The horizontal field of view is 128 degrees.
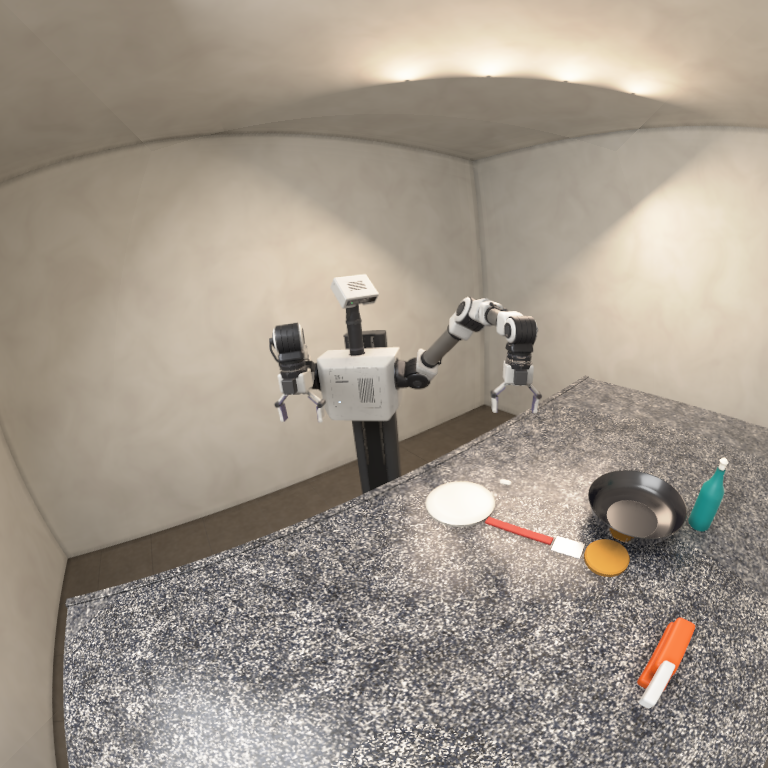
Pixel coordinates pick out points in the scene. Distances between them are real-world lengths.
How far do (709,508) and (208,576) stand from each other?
1311mm

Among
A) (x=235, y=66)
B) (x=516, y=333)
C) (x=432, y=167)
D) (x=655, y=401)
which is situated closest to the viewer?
(x=516, y=333)

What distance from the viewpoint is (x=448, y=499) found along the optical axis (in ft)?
3.058

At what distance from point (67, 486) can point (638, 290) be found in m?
4.343

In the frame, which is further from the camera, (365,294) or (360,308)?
(360,308)

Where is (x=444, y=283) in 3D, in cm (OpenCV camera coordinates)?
(55.6, -92.4, 304.0)

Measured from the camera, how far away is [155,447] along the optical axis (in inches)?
76.00

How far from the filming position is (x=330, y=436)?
106.88 inches

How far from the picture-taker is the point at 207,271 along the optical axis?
6.254 feet

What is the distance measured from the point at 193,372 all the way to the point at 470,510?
190.2 centimetres

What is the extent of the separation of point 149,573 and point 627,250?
4.055m

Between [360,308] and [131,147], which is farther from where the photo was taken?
[360,308]

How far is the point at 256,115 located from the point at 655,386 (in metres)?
3.375

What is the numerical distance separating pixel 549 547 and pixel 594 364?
7.722 feet

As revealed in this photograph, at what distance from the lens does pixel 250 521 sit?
7.160 ft

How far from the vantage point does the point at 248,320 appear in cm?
214.3

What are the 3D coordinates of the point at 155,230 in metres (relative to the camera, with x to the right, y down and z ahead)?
(-1.403, -0.943, 1.641)

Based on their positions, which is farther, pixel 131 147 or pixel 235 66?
pixel 131 147

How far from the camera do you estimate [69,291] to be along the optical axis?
1401mm

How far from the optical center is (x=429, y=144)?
2.437 metres

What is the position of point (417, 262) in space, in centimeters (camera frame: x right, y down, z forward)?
(28.7, -104.2, 281.6)

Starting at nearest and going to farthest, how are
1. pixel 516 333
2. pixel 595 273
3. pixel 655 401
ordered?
1. pixel 516 333
2. pixel 655 401
3. pixel 595 273

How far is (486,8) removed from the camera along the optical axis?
70.8cm
